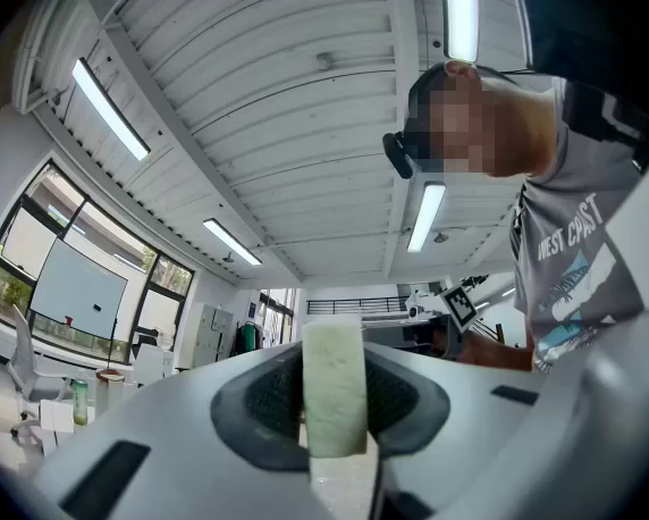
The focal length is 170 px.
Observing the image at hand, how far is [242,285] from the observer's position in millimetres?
4316

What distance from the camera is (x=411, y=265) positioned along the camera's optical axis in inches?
136.16

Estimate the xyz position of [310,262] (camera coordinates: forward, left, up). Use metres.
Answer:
(3.497, 0.291, -0.059)

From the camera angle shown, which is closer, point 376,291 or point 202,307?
point 202,307

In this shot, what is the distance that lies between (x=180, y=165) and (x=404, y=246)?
3463mm

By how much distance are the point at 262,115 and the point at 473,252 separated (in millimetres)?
4193

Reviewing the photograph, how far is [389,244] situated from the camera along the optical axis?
8.669 feet

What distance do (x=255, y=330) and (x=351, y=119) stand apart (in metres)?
4.901

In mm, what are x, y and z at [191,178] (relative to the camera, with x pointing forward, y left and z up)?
(1645, 1614, 991)

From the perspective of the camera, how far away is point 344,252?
122.39 inches

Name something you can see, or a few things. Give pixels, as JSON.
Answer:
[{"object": "food", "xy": [334, 388]}]

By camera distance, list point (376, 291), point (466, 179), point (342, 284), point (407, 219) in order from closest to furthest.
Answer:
point (466, 179) < point (407, 219) < point (342, 284) < point (376, 291)

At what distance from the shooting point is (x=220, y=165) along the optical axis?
1.542 m

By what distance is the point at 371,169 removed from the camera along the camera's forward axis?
5.338ft

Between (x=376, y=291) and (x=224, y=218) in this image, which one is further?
(x=376, y=291)

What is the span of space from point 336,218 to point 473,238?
2.555 metres

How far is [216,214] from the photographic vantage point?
221.5 centimetres

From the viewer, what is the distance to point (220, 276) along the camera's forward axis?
12.476ft
